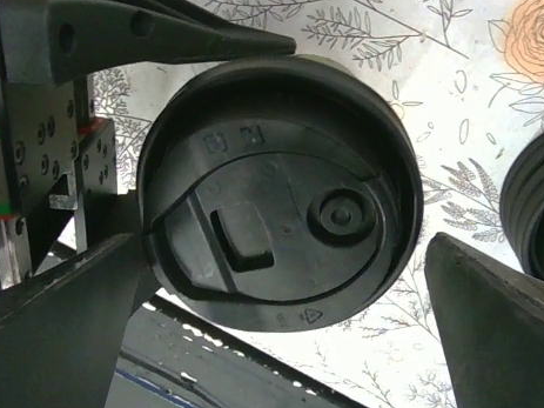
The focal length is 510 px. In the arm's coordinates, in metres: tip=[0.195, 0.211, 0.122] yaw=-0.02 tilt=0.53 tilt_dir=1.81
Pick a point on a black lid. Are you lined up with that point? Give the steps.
Black lid: at (279, 211)
Going straight down, the gripper lands at: (279, 243)
Gap right in the image ≈ 0.000 m
Gap up in the image ≈ 0.012 m
Image right, in the arm's axes = (cos(yaw), sin(yaw)) = (cos(-0.02), sin(-0.02)) = (1.000, -0.020)
Image up, in the arm's axes = (-sin(yaw), cos(yaw)) = (0.020, 1.000)
Move = gap right × image right + gap up × image up = 0.000 × (1.000, -0.020) + 0.012 × (0.020, 1.000) = (0.000, 0.012) m
Target = tip + move = (0.195, 0.211) + (0.000, 0.012) = (0.195, 0.223) m
Length of the move = √(0.000² + 0.012²) = 0.012 m
Lined up (within 0.02 m)? 0.012 < 0.02, so yes
